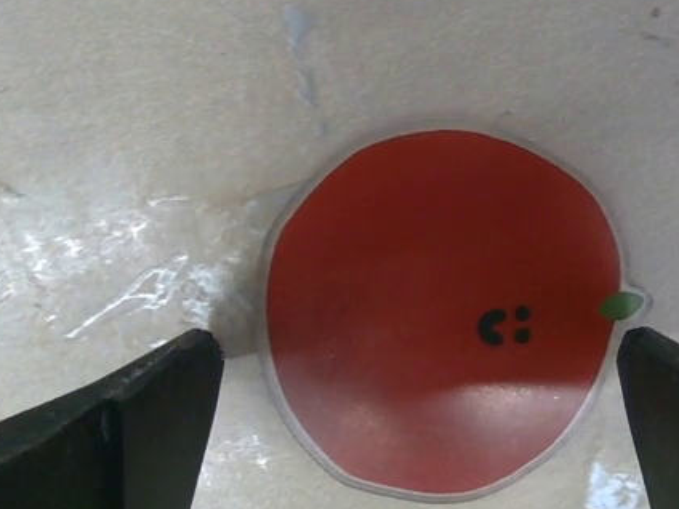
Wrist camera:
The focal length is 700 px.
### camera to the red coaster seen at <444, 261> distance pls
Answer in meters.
0.147 m

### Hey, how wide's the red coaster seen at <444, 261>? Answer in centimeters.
7.6 cm

